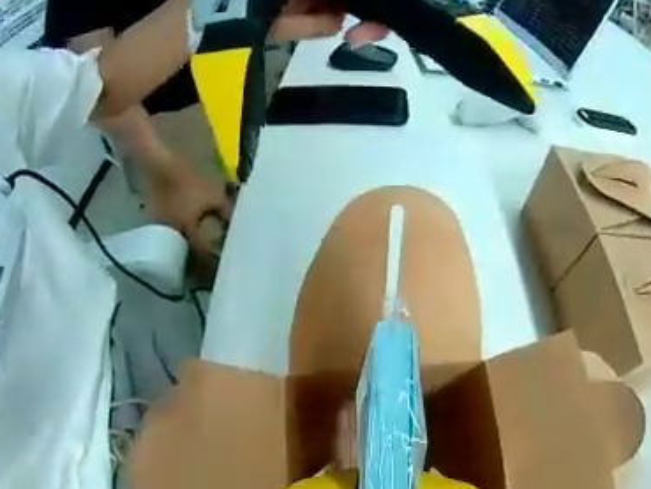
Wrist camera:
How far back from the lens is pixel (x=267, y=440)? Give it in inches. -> 5.4 in.
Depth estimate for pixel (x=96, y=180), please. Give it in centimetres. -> 145.5 cm.
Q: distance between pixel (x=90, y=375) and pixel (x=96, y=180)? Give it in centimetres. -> 148.4 cm.
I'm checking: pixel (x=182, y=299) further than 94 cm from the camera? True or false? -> False.
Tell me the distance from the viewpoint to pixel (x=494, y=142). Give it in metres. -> 0.393 m.
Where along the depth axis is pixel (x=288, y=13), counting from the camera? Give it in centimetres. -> 17.5 cm.
